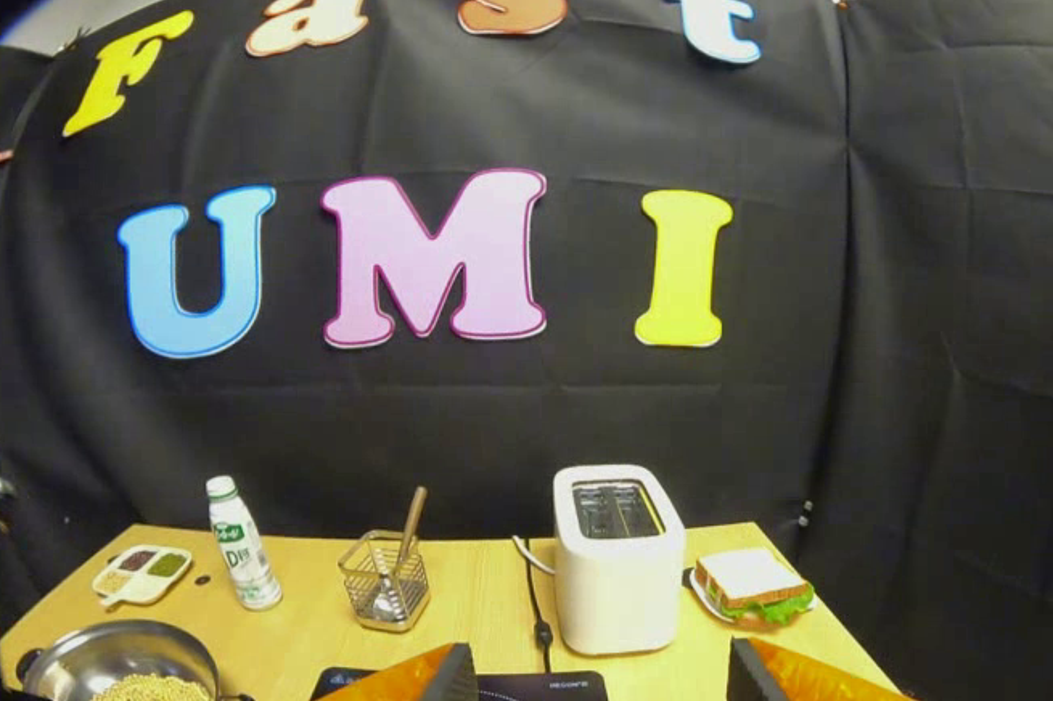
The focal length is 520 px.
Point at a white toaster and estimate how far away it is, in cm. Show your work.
Location: (618, 566)
Edges: (555, 559), (684, 559)
Size in pixels = 684 − 555 = 129 px
True size ≈ 12.4 cm
Depth = focal length × true size / size in pixels = 520 × 12.4 / 129 = 50.0 cm
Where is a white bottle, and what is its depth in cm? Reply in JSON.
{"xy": [232, 523], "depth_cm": 51.9}
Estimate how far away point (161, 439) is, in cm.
72.5
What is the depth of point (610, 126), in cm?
78.7
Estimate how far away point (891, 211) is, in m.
0.821
